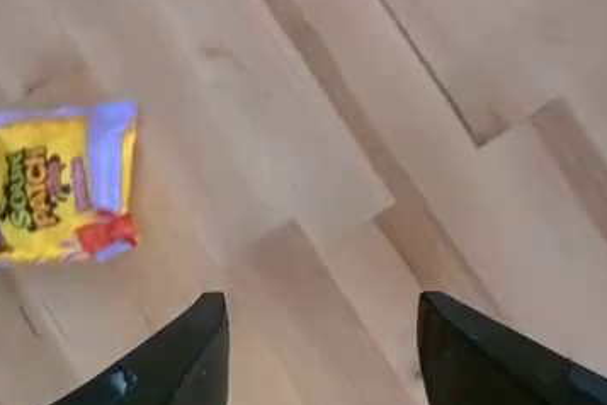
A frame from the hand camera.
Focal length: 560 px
Input: Camera-to-yellow packet seen at (x=58, y=152) range?
A) 438 mm B) 1309 mm C) 757 mm D) 253 mm
Output: D
Input: Is the yellow packet seen at (x=58, y=152) found on the right side of the jaws from the camera's view?
A) No B) Yes
Output: A
